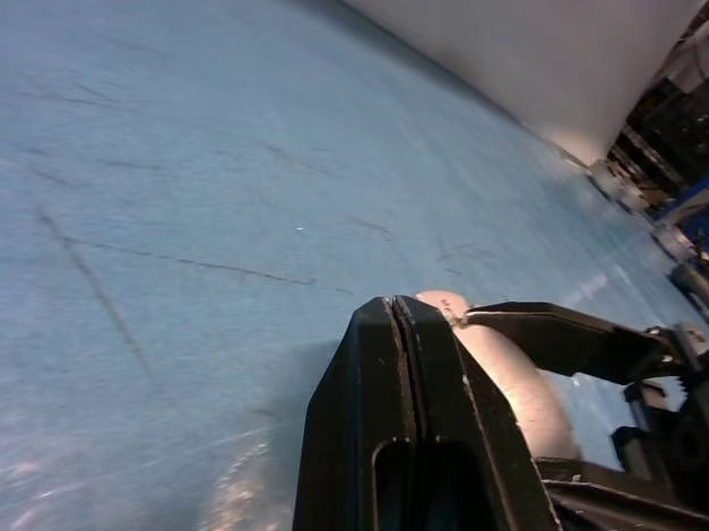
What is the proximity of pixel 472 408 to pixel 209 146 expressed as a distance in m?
0.19

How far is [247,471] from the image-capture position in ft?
0.42

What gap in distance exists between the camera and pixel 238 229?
0.19 m

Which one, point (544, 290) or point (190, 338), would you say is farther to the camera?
point (544, 290)

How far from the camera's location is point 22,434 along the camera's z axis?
0.10 meters

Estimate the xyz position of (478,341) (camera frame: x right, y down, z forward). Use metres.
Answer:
(0.044, 0.027, 0.158)

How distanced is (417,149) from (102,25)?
24.1cm

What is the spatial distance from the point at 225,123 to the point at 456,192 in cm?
20.4

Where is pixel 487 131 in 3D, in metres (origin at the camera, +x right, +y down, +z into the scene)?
(0.175, -0.176, 0.584)

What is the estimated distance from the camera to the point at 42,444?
0.10m

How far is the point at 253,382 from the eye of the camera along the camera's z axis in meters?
0.15

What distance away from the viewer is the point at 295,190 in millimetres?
235

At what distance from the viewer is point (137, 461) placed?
113 mm

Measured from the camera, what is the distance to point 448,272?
0.907 ft

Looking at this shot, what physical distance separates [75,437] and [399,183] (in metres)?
0.25

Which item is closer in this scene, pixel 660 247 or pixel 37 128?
pixel 37 128

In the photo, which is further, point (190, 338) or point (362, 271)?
point (362, 271)

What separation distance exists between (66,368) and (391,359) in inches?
3.72

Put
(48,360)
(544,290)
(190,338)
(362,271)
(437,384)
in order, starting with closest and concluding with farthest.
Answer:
(437,384), (48,360), (190,338), (362,271), (544,290)

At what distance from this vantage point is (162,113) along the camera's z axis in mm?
209

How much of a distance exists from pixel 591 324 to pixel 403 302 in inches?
4.42

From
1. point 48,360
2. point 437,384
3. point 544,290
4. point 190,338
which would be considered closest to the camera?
point 437,384

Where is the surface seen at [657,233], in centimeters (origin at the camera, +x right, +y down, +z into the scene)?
(60.0, -6.4, 87.2)
